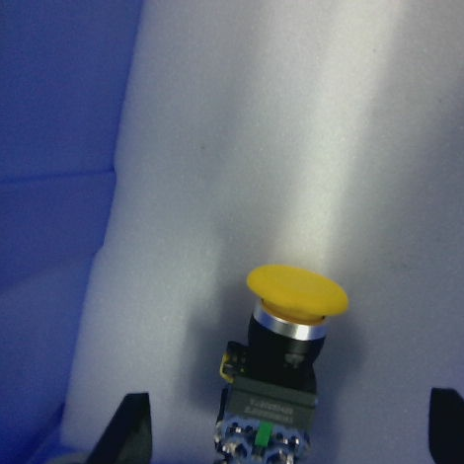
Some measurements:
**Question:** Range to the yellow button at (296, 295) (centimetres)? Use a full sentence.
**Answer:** The depth of the yellow button at (296, 295) is 17.5 cm.

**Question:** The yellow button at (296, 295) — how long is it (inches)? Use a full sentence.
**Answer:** The longest visible dimension of the yellow button at (296, 295) is 1.6 in.

